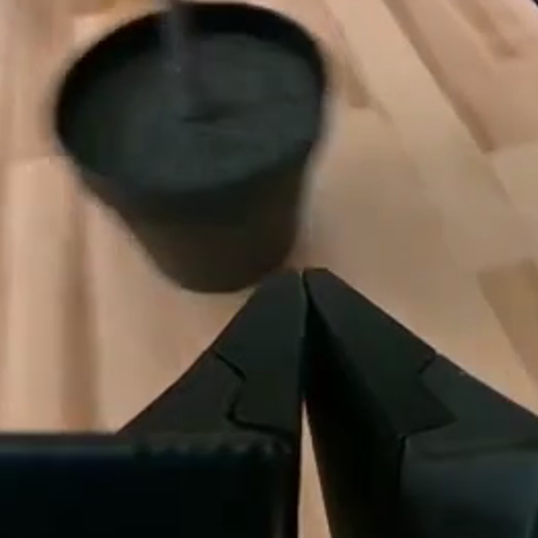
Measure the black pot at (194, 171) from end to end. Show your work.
Real size ≈ 12.3 cm
Edge pixels: (154, 263), (214, 5)
Size in pixels = √((214 − 154)² + (263 − 5)²) = 265 px
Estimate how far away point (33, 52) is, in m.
0.466
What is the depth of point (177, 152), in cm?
26.6
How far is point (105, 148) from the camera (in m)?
0.271
